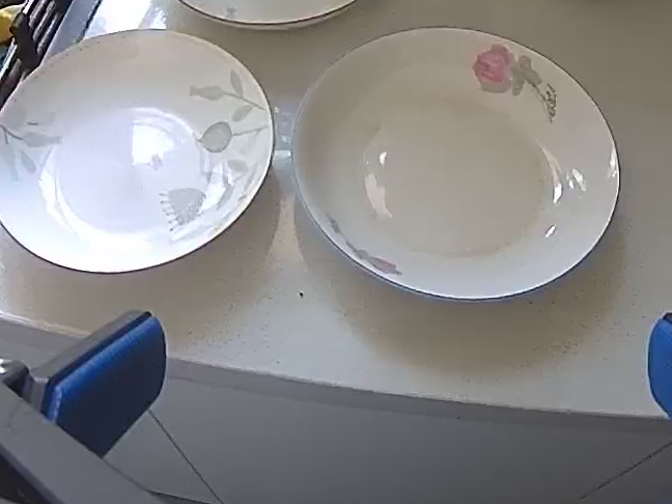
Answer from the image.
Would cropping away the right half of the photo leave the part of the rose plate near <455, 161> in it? No.
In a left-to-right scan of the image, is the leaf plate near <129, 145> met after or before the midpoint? Before.
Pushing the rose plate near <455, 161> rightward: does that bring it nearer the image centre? No.
